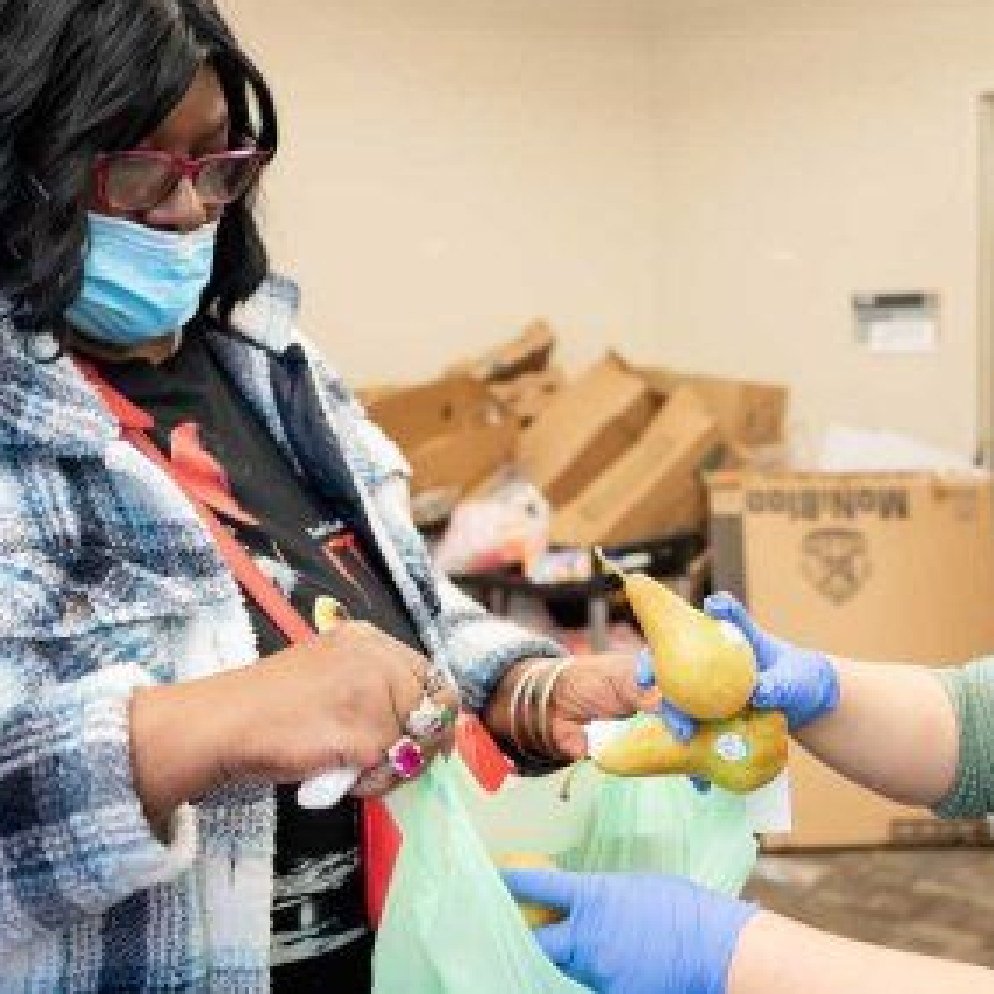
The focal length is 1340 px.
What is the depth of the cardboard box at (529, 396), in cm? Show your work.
Opposite edges: (503, 412), (560, 369)
Physical span ≈ 22.0 cm
Span in pixels = √((560 - 503)² + (412 - 369)²) = 71 px
Distance from the camera = focal length × physical span / span in pixels = 1340 × 22.0 / 71 = 415.2 cm
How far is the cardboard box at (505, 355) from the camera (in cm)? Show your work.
Opposite edges: (455, 373), (548, 322)
Physical span ≈ 33.9 cm
Span in pixels = √((548 - 455)² + (373 - 322)²) = 106 px
Distance from the camera = focal length × physical span / span in pixels = 1340 × 33.9 / 106 = 428.5 cm
